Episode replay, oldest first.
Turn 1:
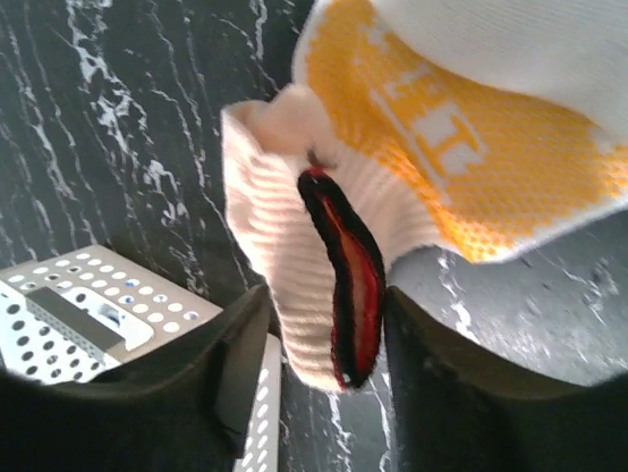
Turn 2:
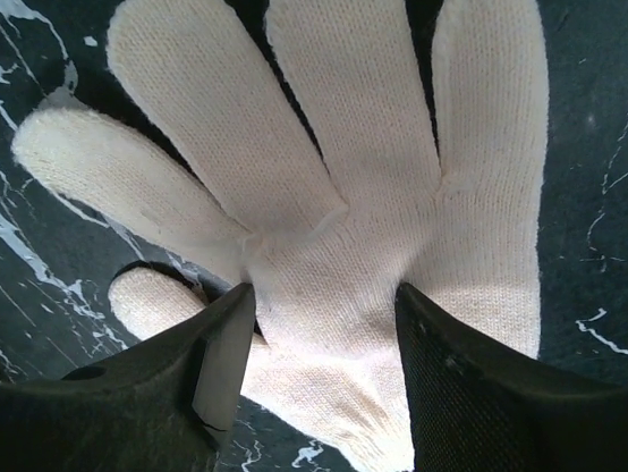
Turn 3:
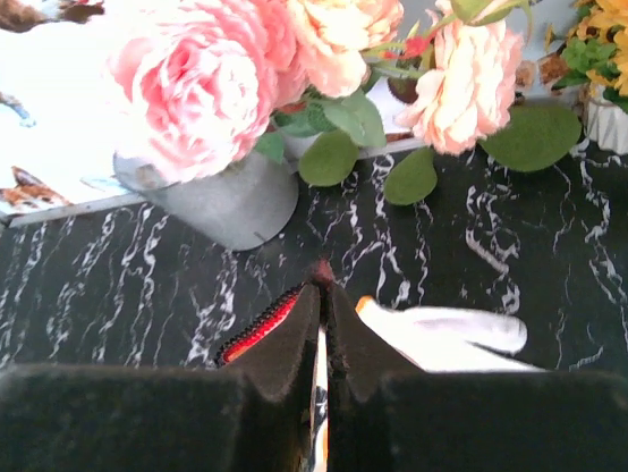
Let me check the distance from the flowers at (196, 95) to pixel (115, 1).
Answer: 4.3 cm
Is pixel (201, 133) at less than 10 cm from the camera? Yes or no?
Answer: no
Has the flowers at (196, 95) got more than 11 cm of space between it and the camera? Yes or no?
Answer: yes
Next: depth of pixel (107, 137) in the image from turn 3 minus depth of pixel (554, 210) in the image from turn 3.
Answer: 19.8 cm
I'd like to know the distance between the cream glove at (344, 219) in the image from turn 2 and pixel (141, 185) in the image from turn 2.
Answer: 5.6 cm
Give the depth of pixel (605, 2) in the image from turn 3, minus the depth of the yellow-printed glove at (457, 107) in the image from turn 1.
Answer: 19.2 cm
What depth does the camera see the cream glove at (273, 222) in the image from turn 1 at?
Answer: 16.4 cm
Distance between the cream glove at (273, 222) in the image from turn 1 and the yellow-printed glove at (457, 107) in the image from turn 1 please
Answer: 7.8 cm
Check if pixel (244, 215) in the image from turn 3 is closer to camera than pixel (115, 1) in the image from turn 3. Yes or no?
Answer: no
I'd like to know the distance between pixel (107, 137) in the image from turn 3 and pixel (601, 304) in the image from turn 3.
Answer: 63.8 cm
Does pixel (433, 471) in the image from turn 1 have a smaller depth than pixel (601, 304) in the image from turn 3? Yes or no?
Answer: yes
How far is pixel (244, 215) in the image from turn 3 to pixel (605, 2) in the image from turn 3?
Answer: 39.9 cm
